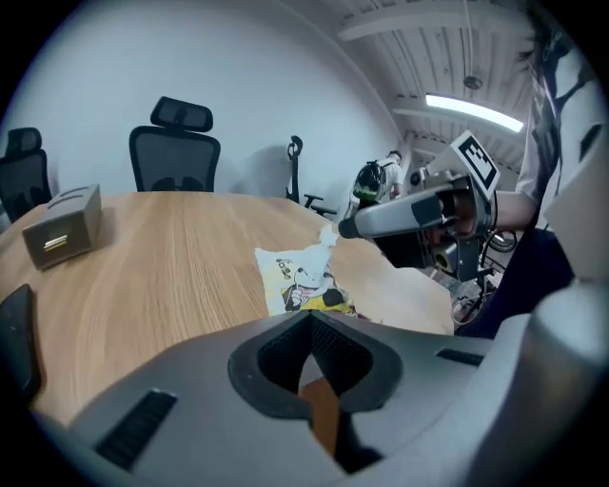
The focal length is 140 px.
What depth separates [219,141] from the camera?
0.955m

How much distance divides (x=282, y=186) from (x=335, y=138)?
1.023 m

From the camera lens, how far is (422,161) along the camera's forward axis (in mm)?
3405

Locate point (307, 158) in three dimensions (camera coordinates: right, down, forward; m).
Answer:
(0.009, -1.012, 1.606)

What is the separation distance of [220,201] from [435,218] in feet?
1.772

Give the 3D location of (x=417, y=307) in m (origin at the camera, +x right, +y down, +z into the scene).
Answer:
(0.198, 0.120, 0.208)

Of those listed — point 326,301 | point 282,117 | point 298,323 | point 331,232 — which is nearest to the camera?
point 298,323

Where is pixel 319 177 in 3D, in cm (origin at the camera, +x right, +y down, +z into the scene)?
(16.7, -87.9, 186.9)

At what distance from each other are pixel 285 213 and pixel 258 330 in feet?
1.508

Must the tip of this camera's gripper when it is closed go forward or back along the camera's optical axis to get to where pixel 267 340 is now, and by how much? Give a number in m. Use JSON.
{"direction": "back", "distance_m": 0.050}

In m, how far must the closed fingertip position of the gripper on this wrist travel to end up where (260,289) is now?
0.090

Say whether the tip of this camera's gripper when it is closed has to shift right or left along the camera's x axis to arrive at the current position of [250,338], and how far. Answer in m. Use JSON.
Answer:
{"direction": "left", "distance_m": 0.036}

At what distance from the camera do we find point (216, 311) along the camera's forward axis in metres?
0.123

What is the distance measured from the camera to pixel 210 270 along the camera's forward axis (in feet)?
0.554

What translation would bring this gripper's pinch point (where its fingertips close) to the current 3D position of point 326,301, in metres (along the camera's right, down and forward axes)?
(0.011, 0.003, 0.018)

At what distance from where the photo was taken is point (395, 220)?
0.108 m

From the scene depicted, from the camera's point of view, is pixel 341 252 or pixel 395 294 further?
pixel 341 252

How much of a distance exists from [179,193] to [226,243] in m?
0.400

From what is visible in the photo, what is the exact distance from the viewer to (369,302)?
197 millimetres

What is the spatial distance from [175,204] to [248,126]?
3.894 ft

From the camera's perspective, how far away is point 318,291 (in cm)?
13.4

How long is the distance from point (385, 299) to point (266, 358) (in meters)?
0.222

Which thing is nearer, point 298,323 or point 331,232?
point 298,323

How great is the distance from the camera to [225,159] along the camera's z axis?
1.070 m

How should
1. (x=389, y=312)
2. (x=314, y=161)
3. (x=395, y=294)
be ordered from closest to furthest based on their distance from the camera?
1. (x=389, y=312)
2. (x=395, y=294)
3. (x=314, y=161)

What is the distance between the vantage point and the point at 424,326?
16.7 centimetres

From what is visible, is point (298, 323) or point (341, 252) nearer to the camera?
point (298, 323)
